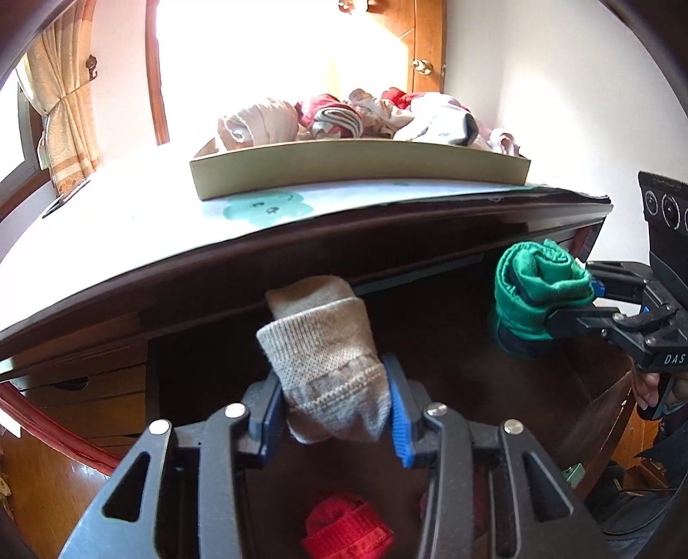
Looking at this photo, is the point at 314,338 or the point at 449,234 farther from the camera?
the point at 449,234

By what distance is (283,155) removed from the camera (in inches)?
5.65

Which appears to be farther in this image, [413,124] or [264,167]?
[413,124]

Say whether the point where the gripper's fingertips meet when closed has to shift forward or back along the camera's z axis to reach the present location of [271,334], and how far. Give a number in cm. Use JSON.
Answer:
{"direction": "back", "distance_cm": 3.6}

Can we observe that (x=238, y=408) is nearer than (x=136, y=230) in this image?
Yes

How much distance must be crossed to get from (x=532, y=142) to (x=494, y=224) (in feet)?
3.42

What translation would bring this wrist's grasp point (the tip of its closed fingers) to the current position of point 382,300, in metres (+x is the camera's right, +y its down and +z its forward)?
(0.056, -0.023, 0.169)

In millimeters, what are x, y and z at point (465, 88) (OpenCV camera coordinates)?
(596, -913, 834)

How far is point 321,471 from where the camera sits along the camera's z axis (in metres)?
0.17

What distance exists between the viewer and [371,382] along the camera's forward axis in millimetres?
93

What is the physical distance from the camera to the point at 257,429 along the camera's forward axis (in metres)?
0.07

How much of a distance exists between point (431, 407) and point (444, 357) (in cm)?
19.0

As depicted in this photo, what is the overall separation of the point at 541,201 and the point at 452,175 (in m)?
0.09

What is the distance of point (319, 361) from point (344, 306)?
0.02 meters

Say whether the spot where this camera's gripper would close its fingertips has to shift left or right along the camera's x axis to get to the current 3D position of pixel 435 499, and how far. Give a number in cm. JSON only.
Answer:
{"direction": "right", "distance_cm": 2.4}

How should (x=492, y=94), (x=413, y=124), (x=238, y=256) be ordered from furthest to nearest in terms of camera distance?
(x=492, y=94) → (x=413, y=124) → (x=238, y=256)

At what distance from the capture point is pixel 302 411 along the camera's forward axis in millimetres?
91

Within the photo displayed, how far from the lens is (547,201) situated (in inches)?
6.89

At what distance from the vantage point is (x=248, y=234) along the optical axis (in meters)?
0.11

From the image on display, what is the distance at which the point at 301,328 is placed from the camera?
96 millimetres

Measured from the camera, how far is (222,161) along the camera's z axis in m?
0.14

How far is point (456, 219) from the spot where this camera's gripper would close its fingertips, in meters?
0.11

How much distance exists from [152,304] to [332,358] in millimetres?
89

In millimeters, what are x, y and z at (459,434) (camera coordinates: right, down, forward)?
(37, 42, 63)

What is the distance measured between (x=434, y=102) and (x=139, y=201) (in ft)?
1.02

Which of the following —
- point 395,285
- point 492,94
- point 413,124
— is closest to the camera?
point 413,124

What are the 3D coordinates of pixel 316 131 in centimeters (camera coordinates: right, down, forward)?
(-1.7, -15.5, 22.7)
